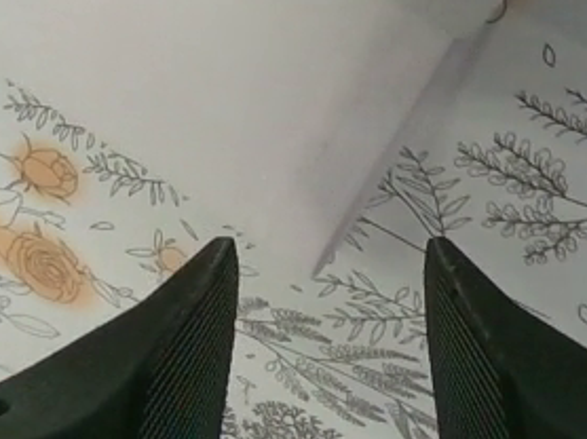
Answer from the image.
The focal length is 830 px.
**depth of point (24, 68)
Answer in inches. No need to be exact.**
~9 inches

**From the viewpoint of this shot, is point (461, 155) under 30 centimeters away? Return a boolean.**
True

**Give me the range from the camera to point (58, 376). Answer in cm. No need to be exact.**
~9 centimeters

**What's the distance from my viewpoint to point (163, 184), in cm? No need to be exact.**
~23 centimeters

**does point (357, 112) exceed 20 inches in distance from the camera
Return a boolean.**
False

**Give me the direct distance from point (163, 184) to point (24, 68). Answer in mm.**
~49 millimeters

